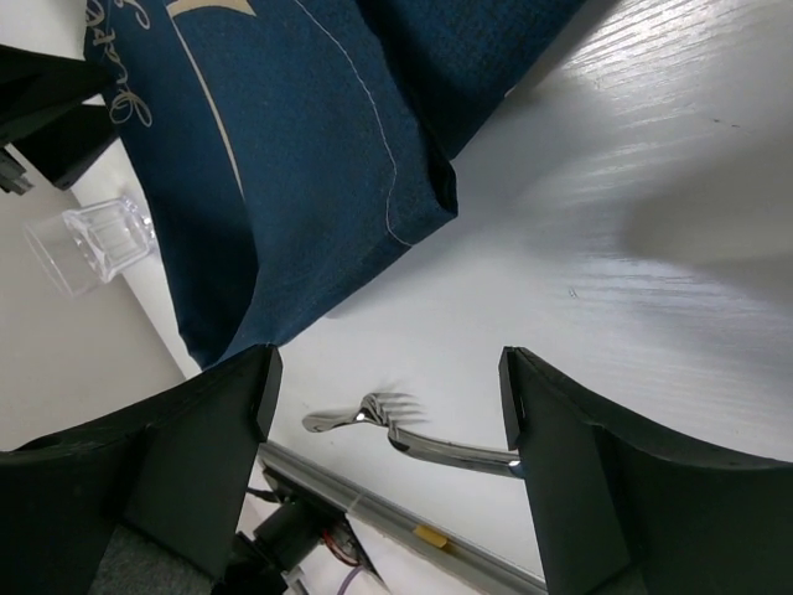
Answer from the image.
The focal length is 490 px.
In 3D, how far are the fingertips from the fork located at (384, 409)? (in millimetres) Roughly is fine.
185

